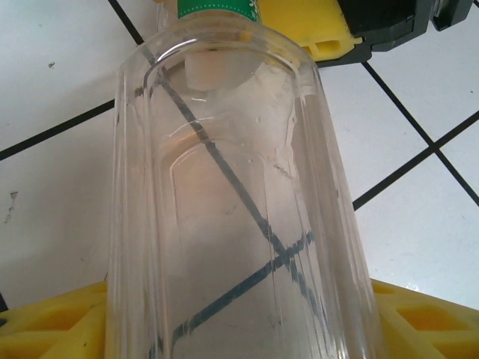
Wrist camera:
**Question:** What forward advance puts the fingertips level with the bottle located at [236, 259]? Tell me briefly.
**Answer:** Around 0.03 metres forward.

